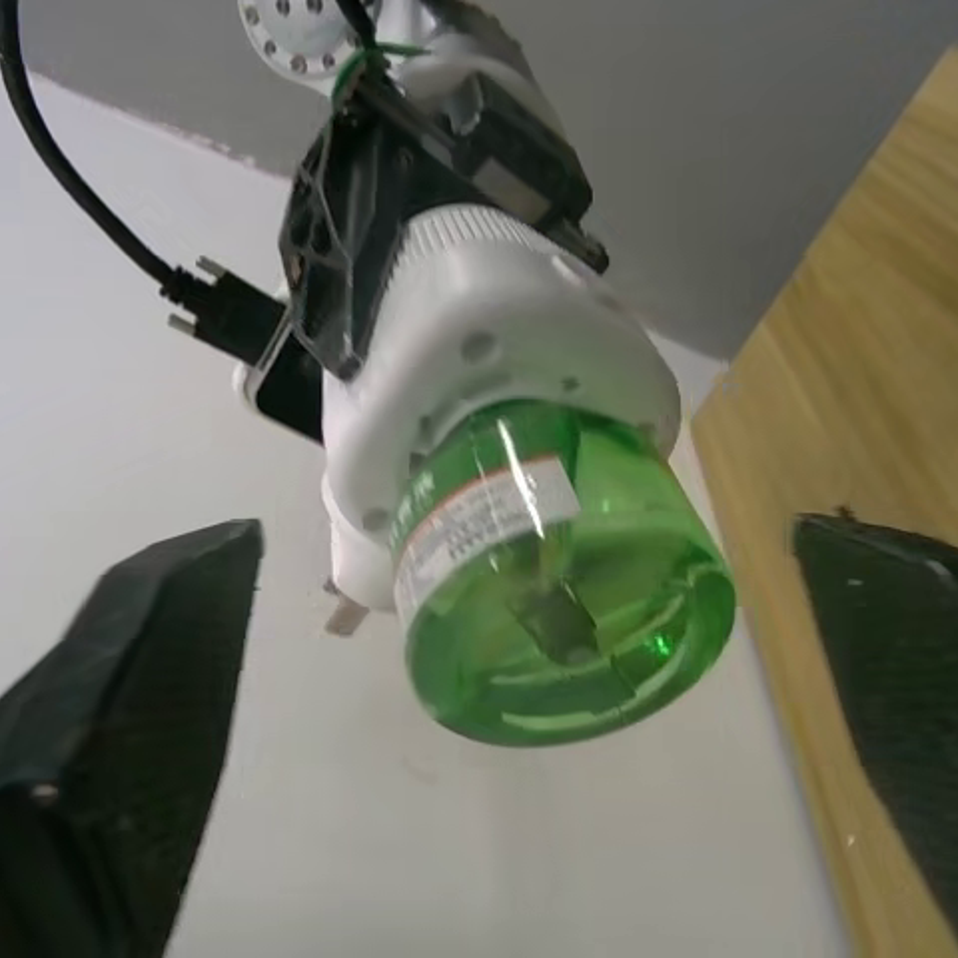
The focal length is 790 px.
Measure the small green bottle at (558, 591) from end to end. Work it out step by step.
Physical size ~ 4.9 cm
Endpoints: (496, 405), (605, 731)
Apparent size = sqrt((605 - 496)**2 + (731 - 405)**2) = 344 px
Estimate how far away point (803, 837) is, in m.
0.328
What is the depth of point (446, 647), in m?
0.101
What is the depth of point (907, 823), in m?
0.079
